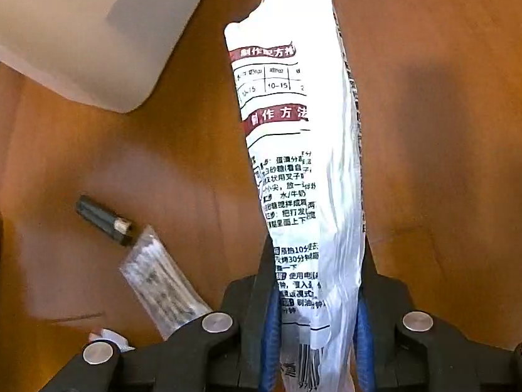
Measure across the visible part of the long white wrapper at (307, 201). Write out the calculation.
Actual size: about 2.4 cm
Edges: (261, 209), (361, 193)
Apparent size = sqrt((361 - 261)^2 + (209 - 193)^2) = 101 px
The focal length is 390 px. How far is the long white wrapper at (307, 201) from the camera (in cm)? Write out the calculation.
Depth = focal length * actual size / apparent size = 390 * 2.4 / 101 = 9.3 cm
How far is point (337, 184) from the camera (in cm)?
8.7
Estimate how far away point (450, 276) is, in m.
0.199
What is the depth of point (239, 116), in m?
0.292
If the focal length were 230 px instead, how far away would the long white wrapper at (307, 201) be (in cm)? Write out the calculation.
Depth = focal length * actual size / apparent size = 230 * 2.4 / 101 = 5.5 cm
